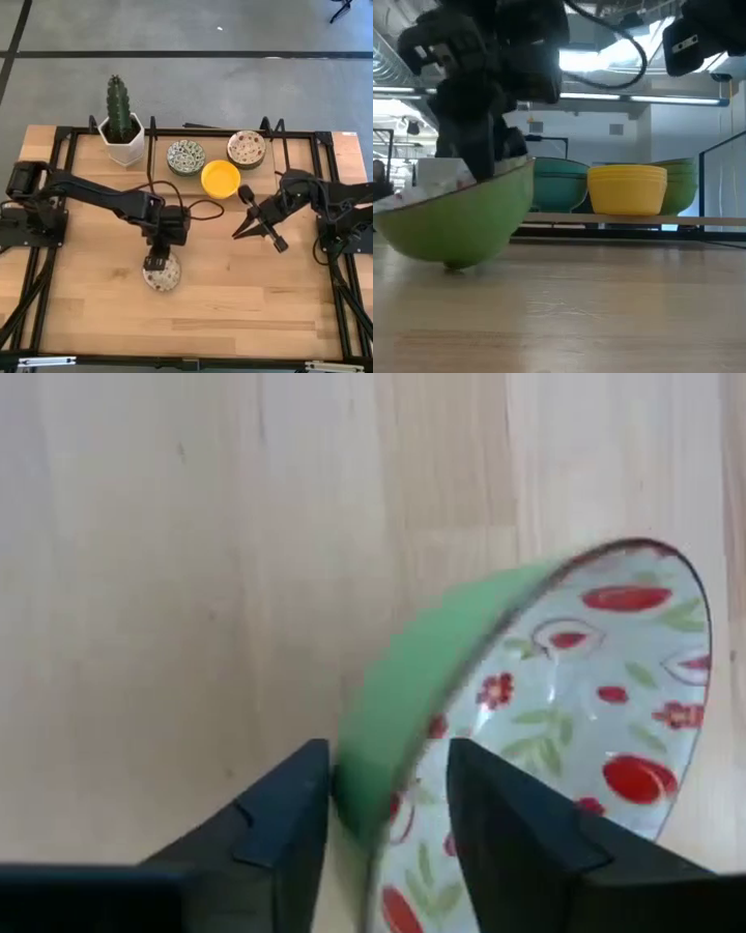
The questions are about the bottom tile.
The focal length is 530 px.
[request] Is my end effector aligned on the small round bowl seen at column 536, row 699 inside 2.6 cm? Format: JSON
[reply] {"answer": false}
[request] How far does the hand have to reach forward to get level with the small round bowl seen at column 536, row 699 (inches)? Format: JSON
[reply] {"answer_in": 1.9}
